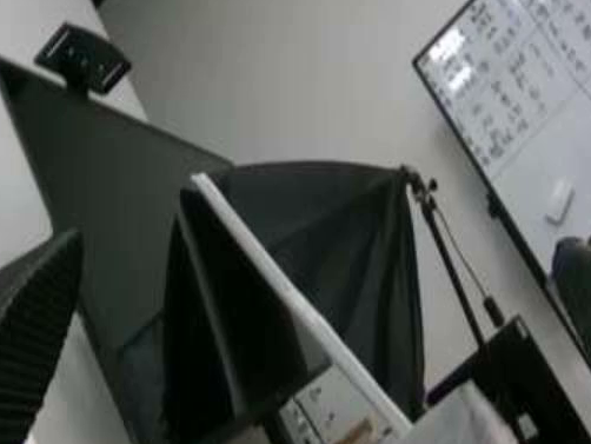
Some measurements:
In camera coordinates, the surface at (94, 199) has a depth of 0.99 m.
The surface at (324, 17) lies at roughly 3.05 m from the camera.
In camera coordinates, the surface at (417, 38) has a depth of 2.87 m.
Relative to the camera, the surface at (342, 13) sits at a depth of 3.02 m.
Between the surface at (417, 38) and the surface at (324, 17), the distance is 0.50 m.
The distance of the surface at (94, 199) from the surface at (342, 13) is about 2.26 m.
Measured from the camera, the farther of the surface at (380, 57) and the surface at (531, 150) is the surface at (380, 57).
